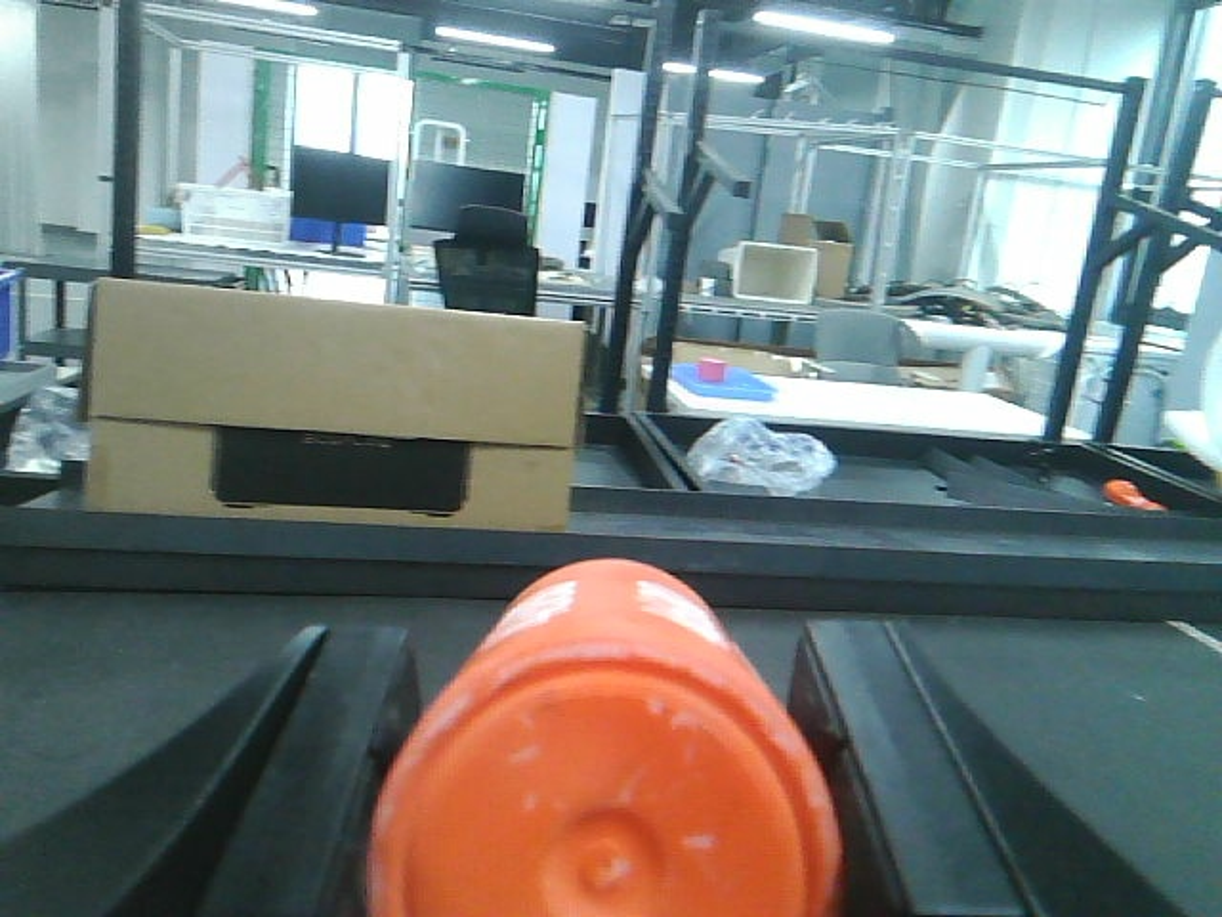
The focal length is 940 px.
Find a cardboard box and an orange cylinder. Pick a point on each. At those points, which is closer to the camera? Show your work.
Cardboard box: at (252, 405), depth ≈ 91.0 cm
Orange cylinder: at (608, 765), depth ≈ 8.6 cm
Comparison: 8.6 < 91.0
Closer: orange cylinder
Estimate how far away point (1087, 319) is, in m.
2.170
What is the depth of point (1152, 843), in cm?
70.4
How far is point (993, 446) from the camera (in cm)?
212.9
